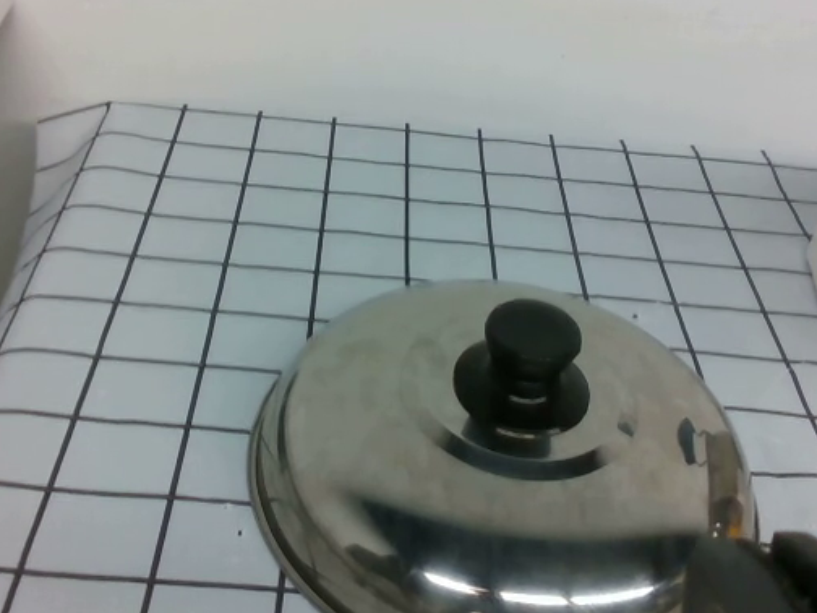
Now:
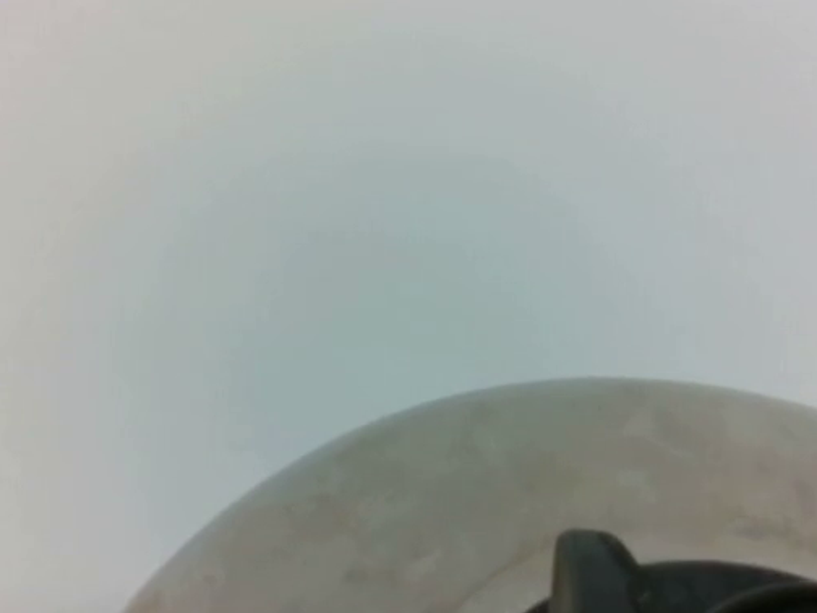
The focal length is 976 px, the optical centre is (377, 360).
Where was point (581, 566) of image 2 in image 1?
on the gripper
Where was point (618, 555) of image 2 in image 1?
on the gripper
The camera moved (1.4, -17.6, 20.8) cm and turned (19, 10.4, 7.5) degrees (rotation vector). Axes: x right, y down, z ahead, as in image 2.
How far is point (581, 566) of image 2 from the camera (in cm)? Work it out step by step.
Same point in image 1: it moves with the camera, so can't triangulate
Estimated depth ≈ 10.1 cm
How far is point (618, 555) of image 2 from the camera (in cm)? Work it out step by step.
Same point in image 1: it moves with the camera, so can't triangulate
Estimated depth ≈ 10.4 cm
